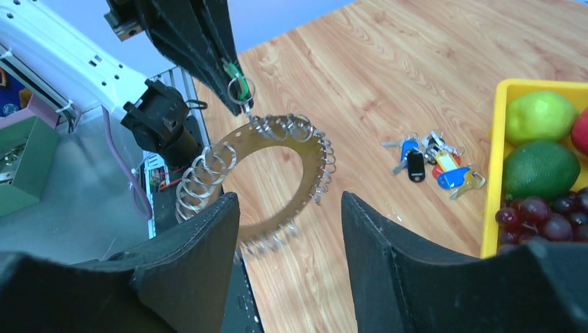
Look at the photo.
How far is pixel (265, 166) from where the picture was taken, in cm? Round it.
49 cm, roughly.

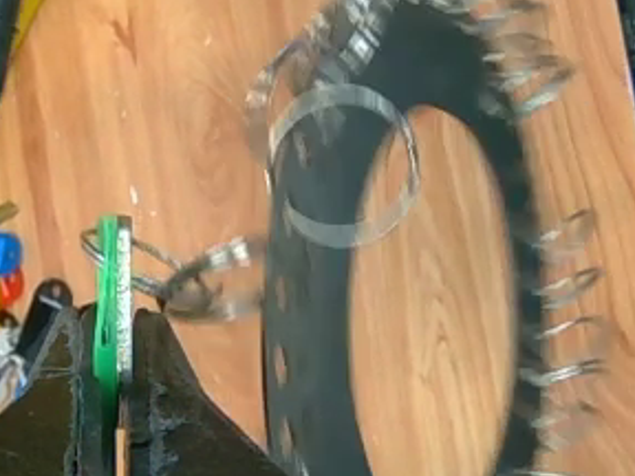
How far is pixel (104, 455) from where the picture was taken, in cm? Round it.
9 cm, roughly.

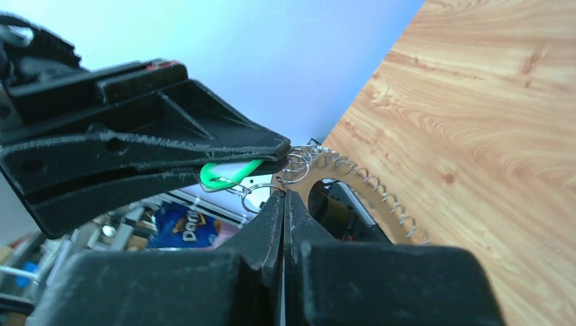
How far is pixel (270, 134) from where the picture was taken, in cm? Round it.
15 cm, roughly.

